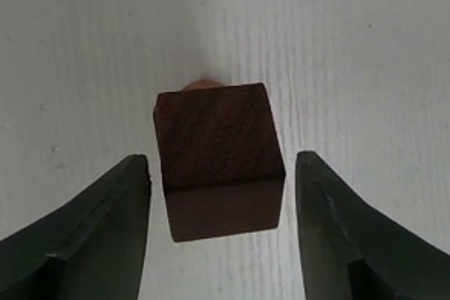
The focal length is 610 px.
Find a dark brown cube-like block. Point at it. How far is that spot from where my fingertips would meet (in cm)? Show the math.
Where the fingertips would meet: at (222, 168), depth ≈ 14.9 cm
Dark brown cube-like block: at (218, 135), depth ≈ 14.8 cm
Ahead = object depth − fingertip depth = 14.8 − 14.9 = -0.1 cm
Right of the fingertips ≈ -0.1 cm
Down from the fingertips ≈ -0.8 cm
Distance = √(ahead² + right² + down²) = √((-0.1)² + (-0.1)² + (-0.8)²) = 0.8 cm
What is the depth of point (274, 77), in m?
0.238
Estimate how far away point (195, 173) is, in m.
0.145
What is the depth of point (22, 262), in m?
0.083
